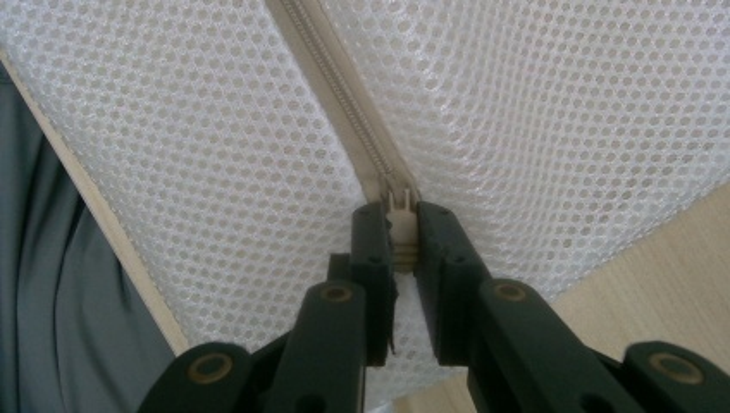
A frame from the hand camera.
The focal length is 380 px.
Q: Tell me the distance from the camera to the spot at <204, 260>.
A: 4.7 inches
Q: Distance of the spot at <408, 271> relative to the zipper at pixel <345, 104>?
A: 1.8 inches
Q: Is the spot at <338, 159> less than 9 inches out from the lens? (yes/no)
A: yes
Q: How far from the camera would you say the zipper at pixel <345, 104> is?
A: 3.7 inches
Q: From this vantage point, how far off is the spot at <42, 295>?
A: 7.1 inches
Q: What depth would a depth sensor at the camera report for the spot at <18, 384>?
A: 7.2 inches
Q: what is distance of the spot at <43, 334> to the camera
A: 7.1 inches
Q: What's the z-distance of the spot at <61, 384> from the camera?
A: 7.2 inches
